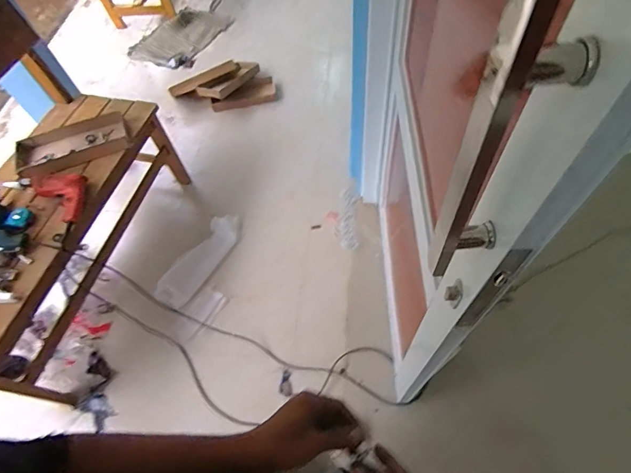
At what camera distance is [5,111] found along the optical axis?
2218 mm

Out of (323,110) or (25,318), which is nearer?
(25,318)

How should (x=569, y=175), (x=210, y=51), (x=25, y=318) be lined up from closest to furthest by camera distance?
1. (x=569, y=175)
2. (x=25, y=318)
3. (x=210, y=51)

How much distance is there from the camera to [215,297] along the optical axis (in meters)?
1.56

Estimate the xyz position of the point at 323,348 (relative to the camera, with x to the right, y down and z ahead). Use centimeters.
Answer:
(3.4, 40.8, 143.9)

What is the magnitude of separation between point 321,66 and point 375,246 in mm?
1199

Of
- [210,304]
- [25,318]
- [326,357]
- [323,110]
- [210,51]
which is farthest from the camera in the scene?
[210,51]

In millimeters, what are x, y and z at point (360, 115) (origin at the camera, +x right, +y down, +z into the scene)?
(167, -438, 1420)

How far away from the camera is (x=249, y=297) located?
158.4cm

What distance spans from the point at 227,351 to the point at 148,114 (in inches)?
36.69

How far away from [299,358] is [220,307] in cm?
36.7

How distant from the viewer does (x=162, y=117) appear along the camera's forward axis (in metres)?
2.07

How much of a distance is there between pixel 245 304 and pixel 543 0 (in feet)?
4.85

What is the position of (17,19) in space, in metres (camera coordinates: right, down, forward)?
(-0.909, -0.664, 1.270)

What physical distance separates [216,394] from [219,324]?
0.821 ft

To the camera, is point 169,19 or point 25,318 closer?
point 25,318

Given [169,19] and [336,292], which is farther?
[169,19]

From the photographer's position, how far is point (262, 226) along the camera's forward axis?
1.75 meters

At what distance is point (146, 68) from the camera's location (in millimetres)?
2330

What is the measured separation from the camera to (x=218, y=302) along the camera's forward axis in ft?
5.12

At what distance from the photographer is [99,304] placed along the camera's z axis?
5.071 ft

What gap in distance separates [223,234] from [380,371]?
2.771 feet

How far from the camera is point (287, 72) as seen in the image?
2.23 m
